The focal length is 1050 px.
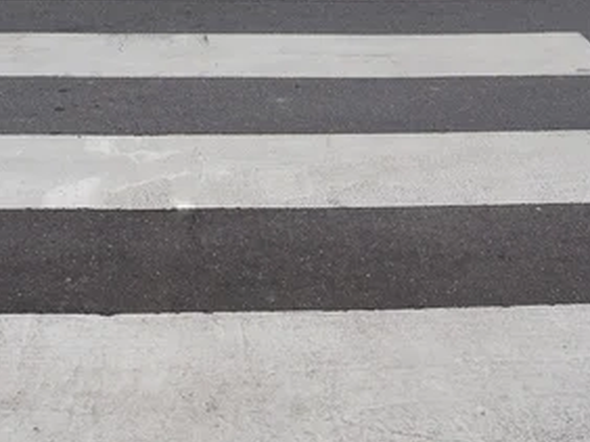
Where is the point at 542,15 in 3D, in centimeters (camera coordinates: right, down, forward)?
(167, -138, 736)

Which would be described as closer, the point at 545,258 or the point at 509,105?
the point at 545,258

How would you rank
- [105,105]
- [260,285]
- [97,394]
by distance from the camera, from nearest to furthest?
1. [97,394]
2. [260,285]
3. [105,105]

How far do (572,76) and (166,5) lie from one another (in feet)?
8.98

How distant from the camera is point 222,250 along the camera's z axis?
4.35 m

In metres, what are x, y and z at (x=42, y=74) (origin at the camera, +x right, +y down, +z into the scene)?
(-1.45, -0.84, 6.03)

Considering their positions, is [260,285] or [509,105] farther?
[509,105]

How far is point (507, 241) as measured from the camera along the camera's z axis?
452 centimetres

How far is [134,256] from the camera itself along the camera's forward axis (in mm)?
4270

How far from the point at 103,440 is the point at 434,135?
9.27 ft

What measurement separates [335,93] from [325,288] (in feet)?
6.80

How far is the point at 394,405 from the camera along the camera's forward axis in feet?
11.5

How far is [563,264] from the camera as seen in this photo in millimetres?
4381

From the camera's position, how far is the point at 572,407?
3.55m

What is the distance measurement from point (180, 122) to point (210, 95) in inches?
16.2

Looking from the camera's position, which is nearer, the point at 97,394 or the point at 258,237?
the point at 97,394

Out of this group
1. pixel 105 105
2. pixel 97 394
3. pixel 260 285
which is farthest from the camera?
pixel 105 105

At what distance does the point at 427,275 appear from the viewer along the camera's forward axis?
426 cm

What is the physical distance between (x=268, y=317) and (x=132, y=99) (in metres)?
2.23

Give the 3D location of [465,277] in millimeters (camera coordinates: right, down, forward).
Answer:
(681, 229, 4256)

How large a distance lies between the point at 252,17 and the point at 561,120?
7.68ft

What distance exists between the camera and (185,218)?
15.0 feet

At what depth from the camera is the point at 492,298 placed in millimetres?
4134
